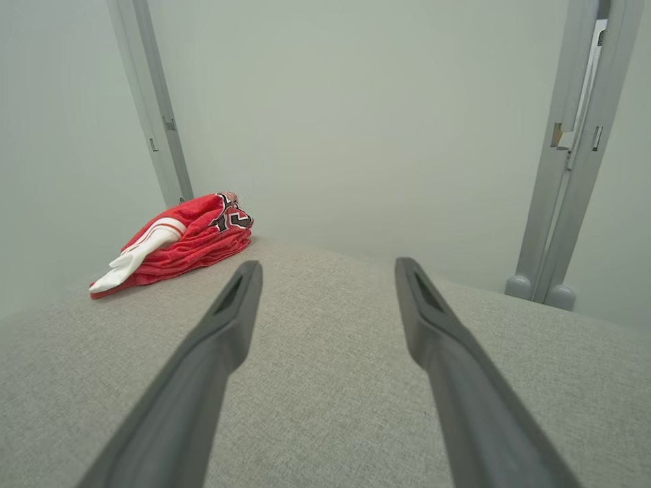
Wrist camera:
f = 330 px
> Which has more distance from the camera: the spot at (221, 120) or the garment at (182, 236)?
the spot at (221, 120)
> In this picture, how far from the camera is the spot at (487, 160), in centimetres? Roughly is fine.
57 cm
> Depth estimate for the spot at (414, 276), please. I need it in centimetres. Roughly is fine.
10 cm
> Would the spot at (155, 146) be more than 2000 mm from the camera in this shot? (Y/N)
N
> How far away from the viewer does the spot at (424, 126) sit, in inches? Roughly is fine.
24 in
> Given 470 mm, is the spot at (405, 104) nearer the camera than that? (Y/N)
N
